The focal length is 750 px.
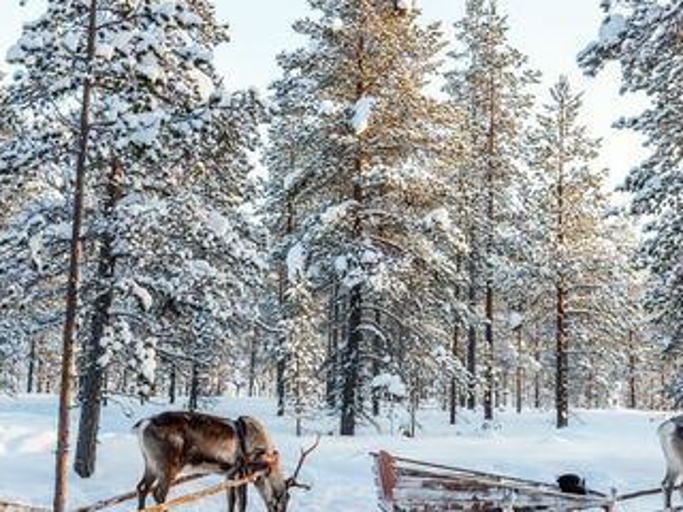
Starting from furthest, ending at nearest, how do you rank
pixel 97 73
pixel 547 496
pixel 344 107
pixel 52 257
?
1. pixel 344 107
2. pixel 52 257
3. pixel 547 496
4. pixel 97 73

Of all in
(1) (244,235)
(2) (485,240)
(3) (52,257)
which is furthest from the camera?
(2) (485,240)

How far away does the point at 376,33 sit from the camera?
72.7 ft

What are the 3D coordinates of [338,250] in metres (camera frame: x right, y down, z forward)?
(-0.14, -0.17, 21.94)

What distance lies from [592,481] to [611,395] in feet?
207

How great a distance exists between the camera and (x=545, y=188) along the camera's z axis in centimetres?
3182

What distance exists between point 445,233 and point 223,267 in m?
7.72

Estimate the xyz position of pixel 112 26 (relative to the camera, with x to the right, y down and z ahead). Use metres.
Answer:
(-2.80, -2.80, 8.91)

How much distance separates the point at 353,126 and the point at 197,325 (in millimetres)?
7513

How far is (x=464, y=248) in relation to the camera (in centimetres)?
2213

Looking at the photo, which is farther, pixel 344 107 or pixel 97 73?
pixel 344 107

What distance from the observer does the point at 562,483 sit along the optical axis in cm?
1297

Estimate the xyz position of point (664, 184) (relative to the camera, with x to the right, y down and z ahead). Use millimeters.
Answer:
(7813, -1765, 19335)

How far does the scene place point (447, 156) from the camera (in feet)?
75.1

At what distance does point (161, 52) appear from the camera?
29.5 ft

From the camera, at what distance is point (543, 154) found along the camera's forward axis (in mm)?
31645

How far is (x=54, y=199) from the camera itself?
16.0 m

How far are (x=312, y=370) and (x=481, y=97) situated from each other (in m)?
13.7

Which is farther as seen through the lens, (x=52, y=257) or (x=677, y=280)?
(x=677, y=280)

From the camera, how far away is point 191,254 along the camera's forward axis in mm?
16134

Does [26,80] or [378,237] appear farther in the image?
[378,237]

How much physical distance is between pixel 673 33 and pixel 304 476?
10.6 meters

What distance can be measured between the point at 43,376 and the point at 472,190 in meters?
41.6
